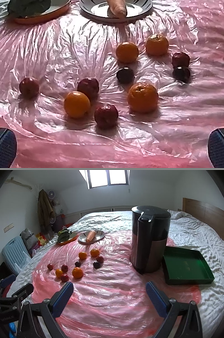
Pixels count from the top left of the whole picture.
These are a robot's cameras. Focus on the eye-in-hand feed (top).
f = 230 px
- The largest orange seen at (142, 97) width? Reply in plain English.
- Roughly 4.4 cm.
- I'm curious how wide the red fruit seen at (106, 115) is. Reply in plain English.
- I'd say 3.3 cm.
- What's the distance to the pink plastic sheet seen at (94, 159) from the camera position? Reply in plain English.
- The pink plastic sheet seen at (94, 159) sits about 24.7 cm away.
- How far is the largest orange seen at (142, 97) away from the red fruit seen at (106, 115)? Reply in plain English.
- It's about 5.6 cm.
